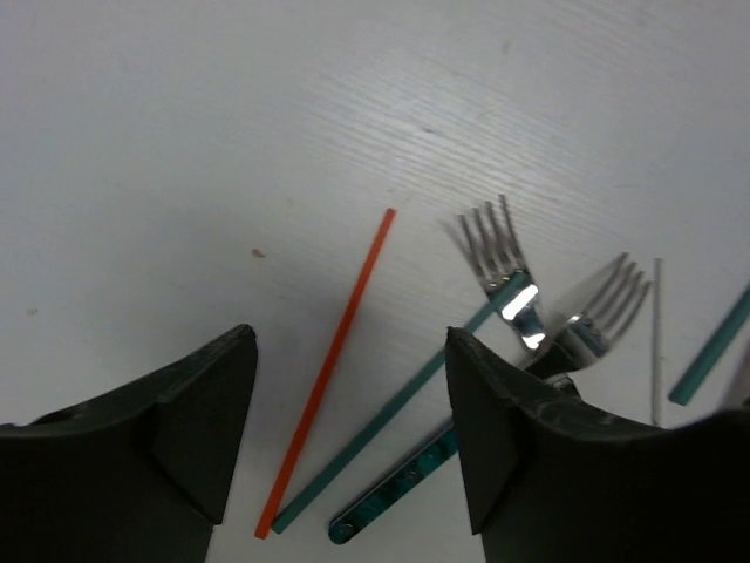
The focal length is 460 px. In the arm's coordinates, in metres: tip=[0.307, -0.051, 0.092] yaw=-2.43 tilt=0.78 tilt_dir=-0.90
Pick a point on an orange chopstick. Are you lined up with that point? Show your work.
Orange chopstick: at (316, 395)
Spot straight below the gripper: (350, 302)
Gap right in the image ≈ -0.018 m
Gap up in the image ≈ -0.050 m
Image right, in the arm's axes = (cos(yaw), sin(yaw)) = (cos(-2.43), sin(-2.43)) = (-0.757, -0.653)
Image up, in the arm's axes = (-sin(yaw), cos(yaw)) = (0.653, -0.757)
Move = gap right * image right + gap up * image up = -0.018 * (-0.757, -0.653) + (-0.050) * (0.653, -0.757) = (-0.019, 0.050) m
Goal = tip + move = (0.307, -0.051) + (-0.019, 0.050) = (0.288, -0.001) m
Distance to move = sqrt((-0.019)^2 + 0.050^2) = 0.053 m
Lined up (within 0.02 m)? 0.053 >= 0.02, so no
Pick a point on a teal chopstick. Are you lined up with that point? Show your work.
Teal chopstick: at (506, 293)
Spot straight below the gripper: (350, 302)
Gap right in the image ≈ 0.078 m
Gap up in the image ≈ 0.004 m
Image right, in the arm's axes = (cos(yaw), sin(yaw)) = (cos(-2.43), sin(-2.43)) = (-0.757, -0.653)
Image up, in the arm's axes = (-sin(yaw), cos(yaw)) = (0.653, -0.757)
Move = gap right * image right + gap up * image up = 0.078 * (-0.757, -0.653) + 0.004 * (0.653, -0.757) = (-0.056, -0.054) m
Goal = tip + move = (0.307, -0.051) + (-0.056, -0.054) = (0.251, -0.105) m
Distance to move = sqrt((-0.056)^2 + (-0.054)^2) = 0.078 m
Lined up (within 0.02 m)? 0.078 >= 0.02, so no
